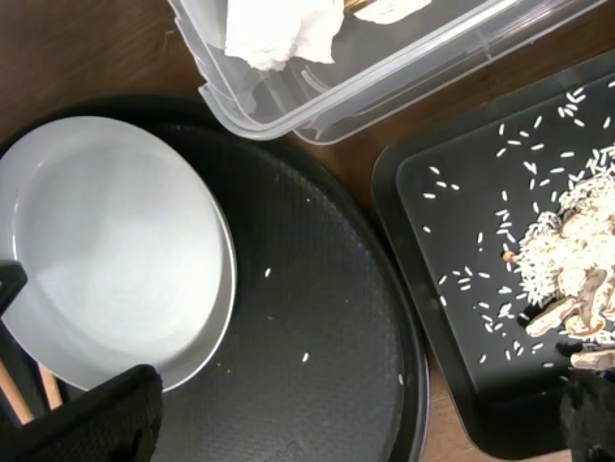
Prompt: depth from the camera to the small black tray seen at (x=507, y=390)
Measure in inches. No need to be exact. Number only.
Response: 10

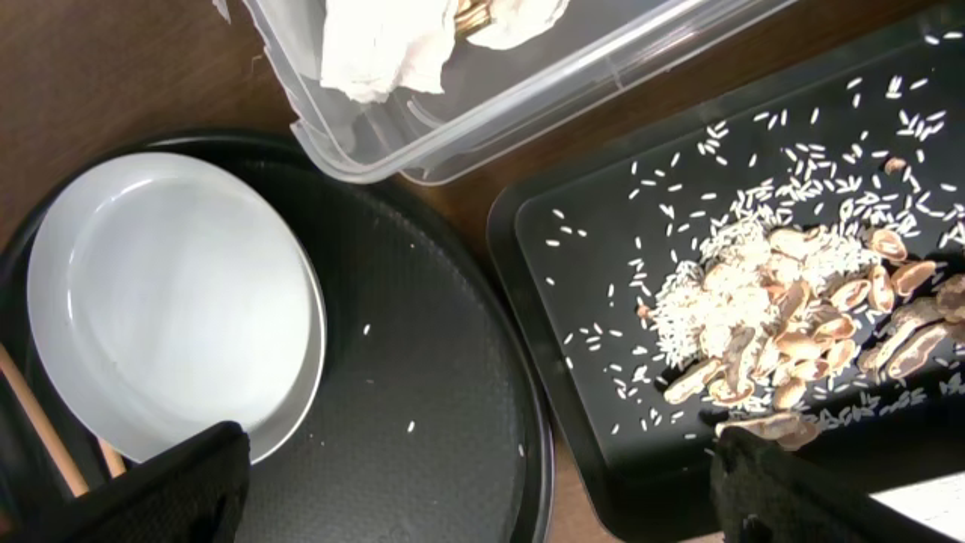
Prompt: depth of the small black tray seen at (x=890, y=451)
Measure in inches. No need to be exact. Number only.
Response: 9

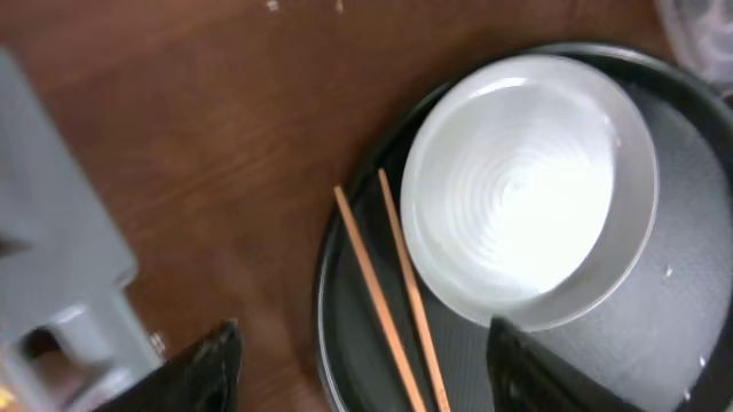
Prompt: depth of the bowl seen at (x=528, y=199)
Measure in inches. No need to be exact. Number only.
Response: 11

